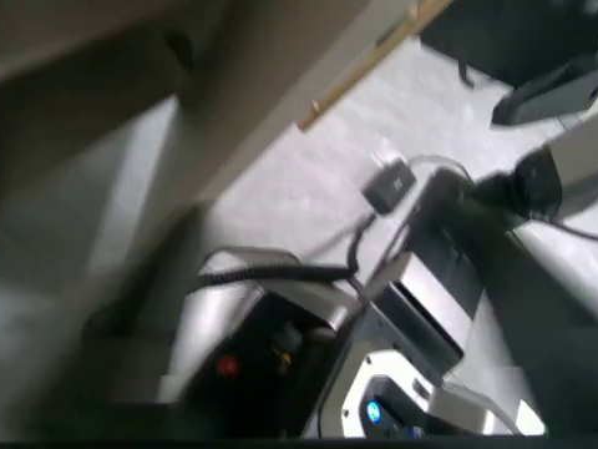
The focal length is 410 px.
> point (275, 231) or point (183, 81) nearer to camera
Point (183, 81).
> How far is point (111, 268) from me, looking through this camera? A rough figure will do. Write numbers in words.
Seven hundred two millimetres.
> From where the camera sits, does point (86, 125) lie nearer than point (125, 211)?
Yes.
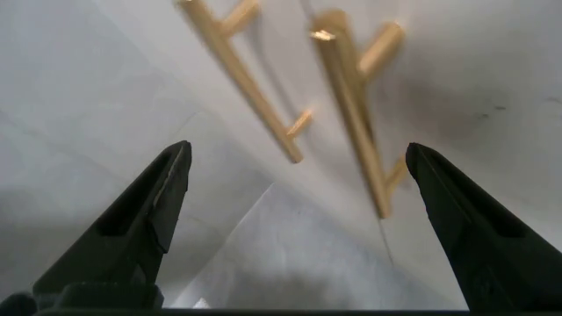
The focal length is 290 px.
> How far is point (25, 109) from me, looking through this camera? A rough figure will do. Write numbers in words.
Four hundred thirty-two millimetres.
